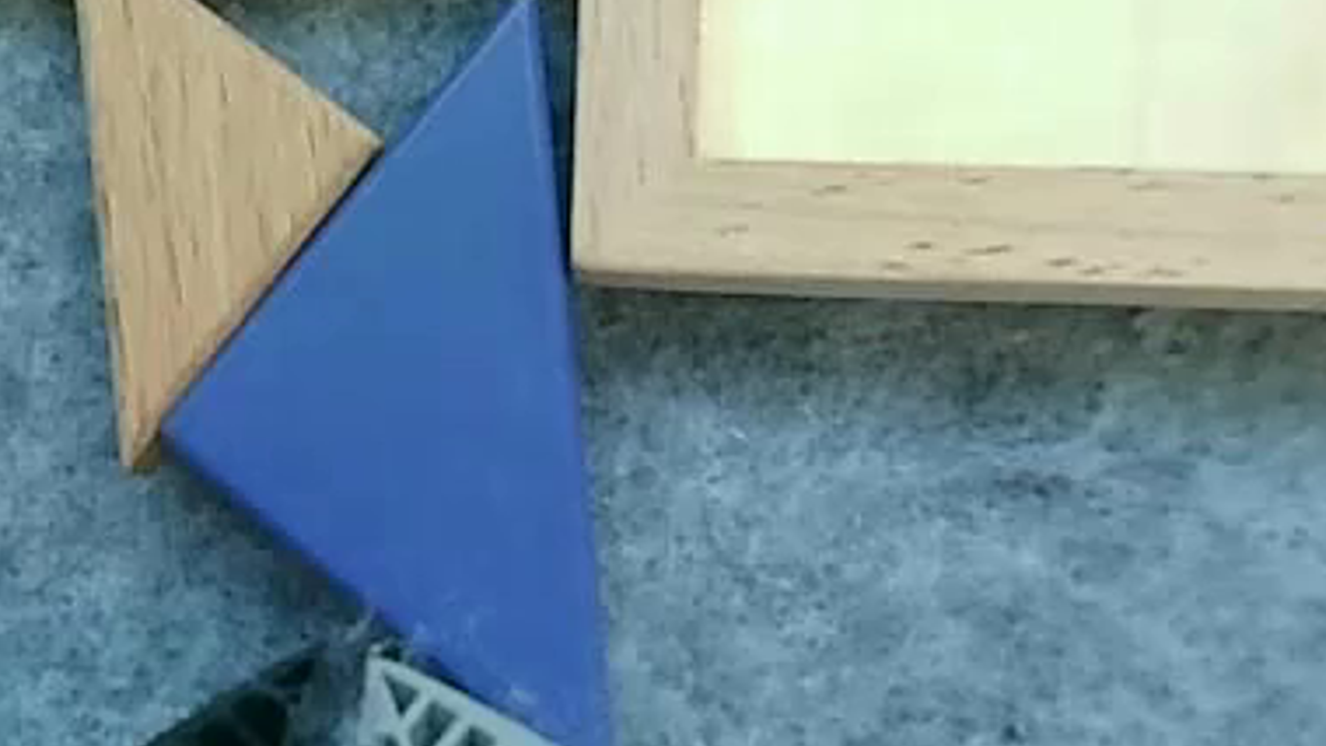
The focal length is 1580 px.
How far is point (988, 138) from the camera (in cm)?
13.0
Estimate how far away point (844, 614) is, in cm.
13.1
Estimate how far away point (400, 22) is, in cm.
13.9
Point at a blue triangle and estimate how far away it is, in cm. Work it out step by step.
Position in the image: (390, 411)
Opposite edges: (164, 420), (575, 378)
Size in pixels = sqrt((575 - 164)^2 + (420 - 378)^2) = 413 px
Physical size ≈ 3.3 cm
Distance from the camera = focal length * physical size / size in pixels = 1580 * 3.3 / 413 = 12.6 cm
